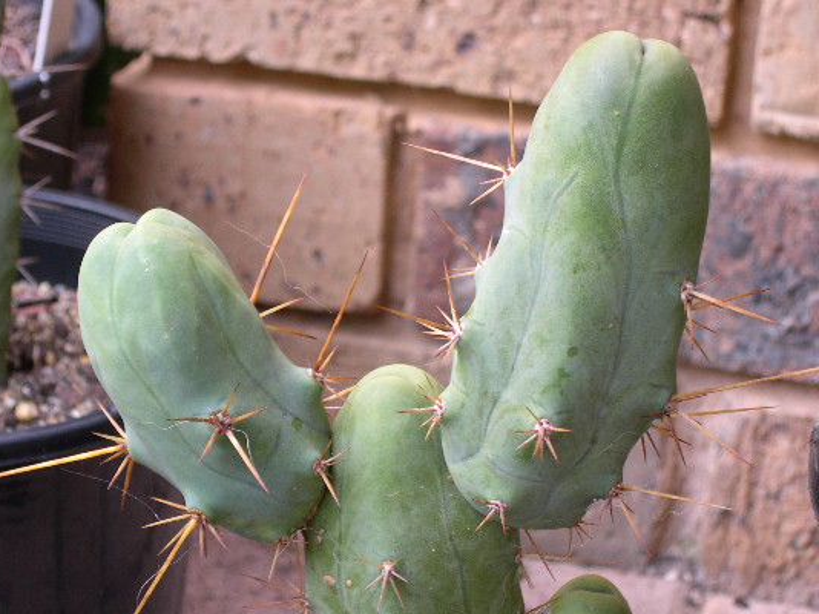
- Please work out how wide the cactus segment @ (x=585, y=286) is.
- 0.053 metres
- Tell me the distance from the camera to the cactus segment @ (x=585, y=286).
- 0.518 metres
